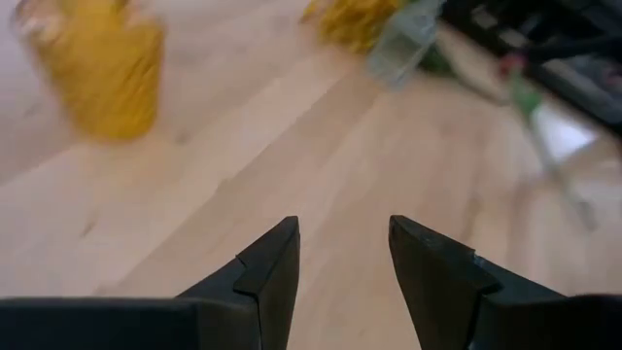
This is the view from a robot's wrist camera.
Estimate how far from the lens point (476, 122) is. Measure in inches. Around 16.6 in
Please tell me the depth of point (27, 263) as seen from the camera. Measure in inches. Around 6.7 in
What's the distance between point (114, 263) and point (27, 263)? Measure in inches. Around 1.6 in
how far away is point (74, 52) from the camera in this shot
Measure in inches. Around 6.7 in
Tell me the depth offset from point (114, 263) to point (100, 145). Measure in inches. Around 1.5 in
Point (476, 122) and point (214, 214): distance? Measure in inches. Around 14.4 in
